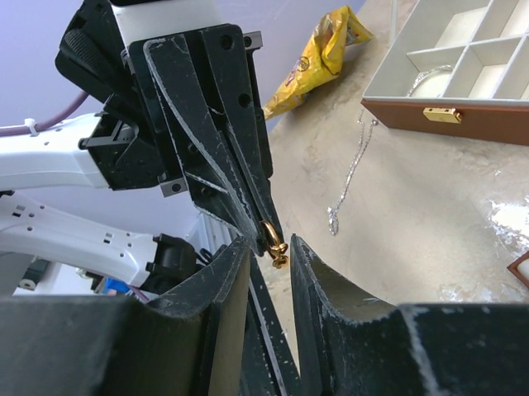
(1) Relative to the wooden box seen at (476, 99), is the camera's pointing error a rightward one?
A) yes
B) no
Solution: B)
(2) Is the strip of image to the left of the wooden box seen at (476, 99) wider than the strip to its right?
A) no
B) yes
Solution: B)
